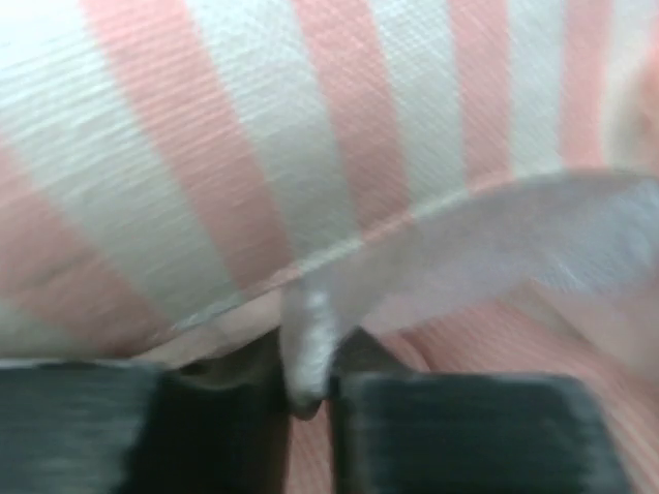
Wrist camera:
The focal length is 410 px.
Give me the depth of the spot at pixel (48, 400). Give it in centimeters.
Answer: 3.3
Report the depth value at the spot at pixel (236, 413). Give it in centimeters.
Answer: 5.5
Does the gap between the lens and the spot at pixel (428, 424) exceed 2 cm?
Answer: Yes
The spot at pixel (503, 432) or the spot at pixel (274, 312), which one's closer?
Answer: spot at pixel (503, 432)
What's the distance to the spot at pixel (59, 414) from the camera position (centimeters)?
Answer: 3.2
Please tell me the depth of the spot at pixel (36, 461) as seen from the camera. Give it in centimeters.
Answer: 3.0
